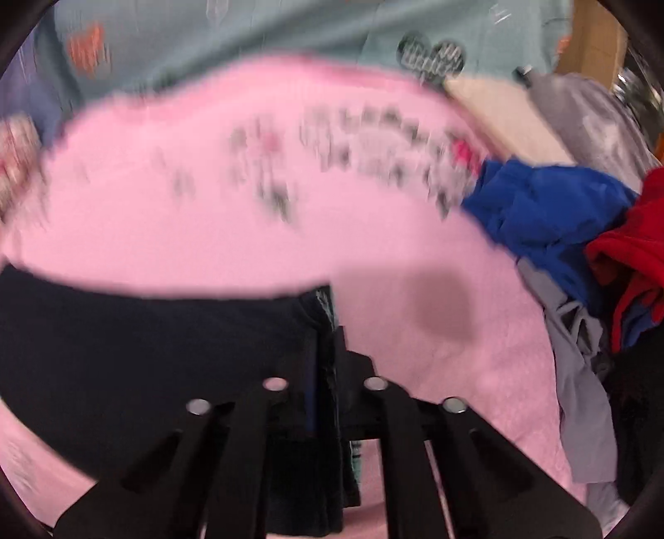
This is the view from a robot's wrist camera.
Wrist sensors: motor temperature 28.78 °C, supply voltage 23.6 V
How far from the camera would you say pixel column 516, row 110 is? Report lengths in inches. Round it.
~10 in
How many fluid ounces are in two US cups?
16 US fluid ounces
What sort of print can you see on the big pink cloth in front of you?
Faded flowers and leaves
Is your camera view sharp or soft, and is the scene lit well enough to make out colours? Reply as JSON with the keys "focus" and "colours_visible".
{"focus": "soft", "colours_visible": true}
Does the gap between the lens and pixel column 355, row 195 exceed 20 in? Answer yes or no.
no
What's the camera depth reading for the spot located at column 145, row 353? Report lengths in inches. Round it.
~5 in
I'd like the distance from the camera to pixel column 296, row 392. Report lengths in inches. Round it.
~3 in
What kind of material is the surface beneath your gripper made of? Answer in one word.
Fabric
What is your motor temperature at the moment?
My motor temperature reads 28.78 °C.
